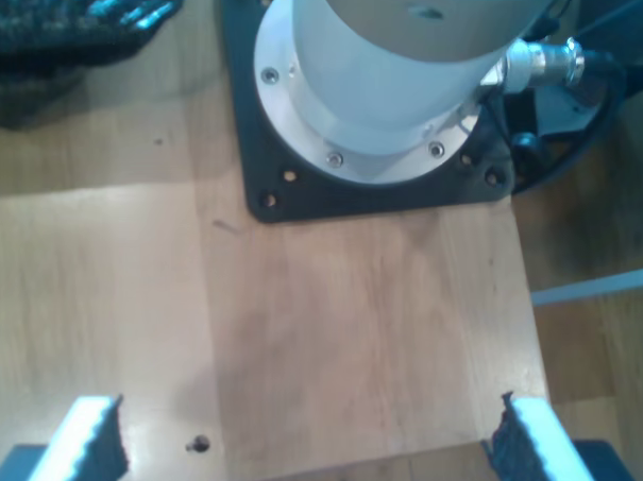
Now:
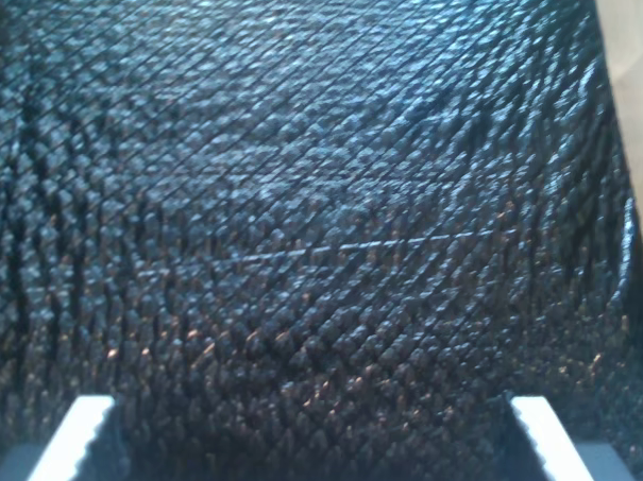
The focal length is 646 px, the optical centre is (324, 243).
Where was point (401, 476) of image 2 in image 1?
out of view
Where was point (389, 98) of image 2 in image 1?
out of view
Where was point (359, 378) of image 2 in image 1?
out of view
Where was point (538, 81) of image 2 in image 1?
out of view
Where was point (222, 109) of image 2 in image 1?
out of view
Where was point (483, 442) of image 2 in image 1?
out of view
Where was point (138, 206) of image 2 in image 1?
out of view
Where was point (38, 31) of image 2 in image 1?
out of view
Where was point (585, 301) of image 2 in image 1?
out of view
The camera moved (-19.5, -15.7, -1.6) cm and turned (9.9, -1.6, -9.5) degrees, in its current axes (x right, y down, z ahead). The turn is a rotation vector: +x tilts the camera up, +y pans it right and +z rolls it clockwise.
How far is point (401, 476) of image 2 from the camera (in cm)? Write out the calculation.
Same point in image 1: out of view, so can't triangulate
Depth ~ 25.6 cm
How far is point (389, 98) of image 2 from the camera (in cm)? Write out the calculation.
Same point in image 1: out of view, so can't triangulate
Depth ~ 32.2 cm
